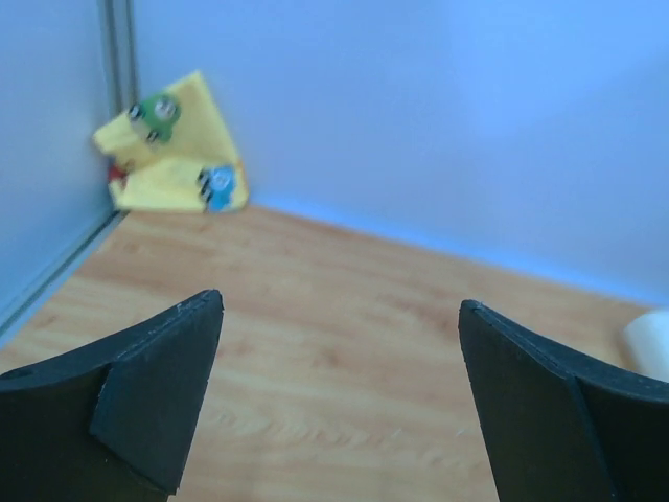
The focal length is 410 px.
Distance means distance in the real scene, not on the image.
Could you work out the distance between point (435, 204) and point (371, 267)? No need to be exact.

5 inches.

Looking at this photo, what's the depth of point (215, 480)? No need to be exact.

12 inches.

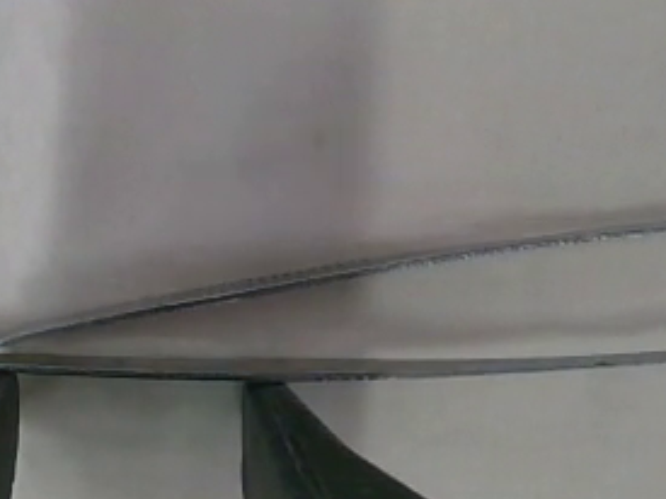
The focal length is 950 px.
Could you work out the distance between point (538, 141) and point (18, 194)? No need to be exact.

3 inches.

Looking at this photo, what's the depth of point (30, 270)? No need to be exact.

5 inches.

